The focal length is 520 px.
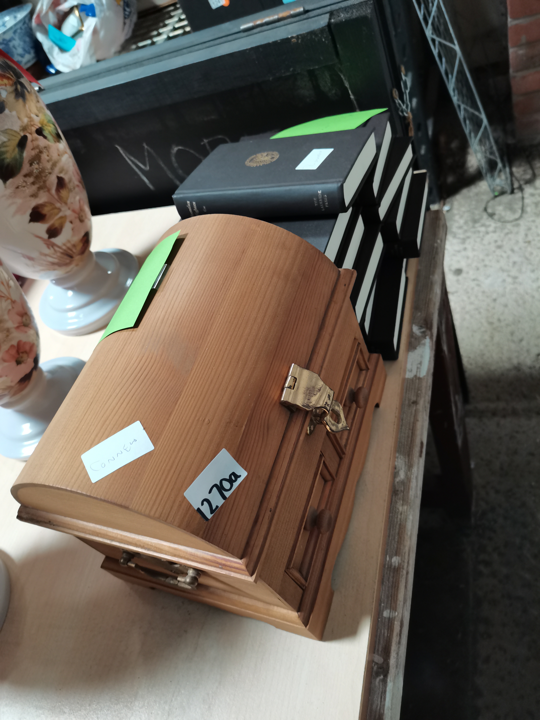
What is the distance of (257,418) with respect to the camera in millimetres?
514

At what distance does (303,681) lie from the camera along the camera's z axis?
1.80ft

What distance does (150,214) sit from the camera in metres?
1.15

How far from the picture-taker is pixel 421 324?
2.82 feet

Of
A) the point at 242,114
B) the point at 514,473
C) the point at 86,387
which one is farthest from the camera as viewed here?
the point at 514,473

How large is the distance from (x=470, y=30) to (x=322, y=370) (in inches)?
75.9

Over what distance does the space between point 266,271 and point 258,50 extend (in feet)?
2.01

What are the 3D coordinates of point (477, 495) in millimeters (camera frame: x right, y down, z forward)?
(524, 341, 1314)

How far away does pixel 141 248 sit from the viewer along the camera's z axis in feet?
3.43

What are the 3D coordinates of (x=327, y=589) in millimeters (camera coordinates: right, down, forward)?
(64, 256, 582)

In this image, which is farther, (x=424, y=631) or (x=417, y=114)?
(x=417, y=114)

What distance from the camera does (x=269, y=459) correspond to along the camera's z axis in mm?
514

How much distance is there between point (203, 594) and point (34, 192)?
0.54 metres

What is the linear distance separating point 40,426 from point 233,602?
376 millimetres

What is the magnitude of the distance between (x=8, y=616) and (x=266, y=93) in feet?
3.29

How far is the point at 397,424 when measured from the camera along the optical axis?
28.8 inches

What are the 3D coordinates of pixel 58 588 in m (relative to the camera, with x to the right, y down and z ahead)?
(-0.28, 0.30, 0.68)

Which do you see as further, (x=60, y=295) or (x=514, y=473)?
(x=514, y=473)

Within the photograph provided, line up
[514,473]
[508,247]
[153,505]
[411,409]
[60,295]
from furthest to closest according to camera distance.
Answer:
[508,247], [514,473], [60,295], [411,409], [153,505]

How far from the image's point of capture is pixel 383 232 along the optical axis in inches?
33.2

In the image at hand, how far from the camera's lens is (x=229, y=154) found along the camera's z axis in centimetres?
85

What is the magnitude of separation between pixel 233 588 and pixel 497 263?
1442mm
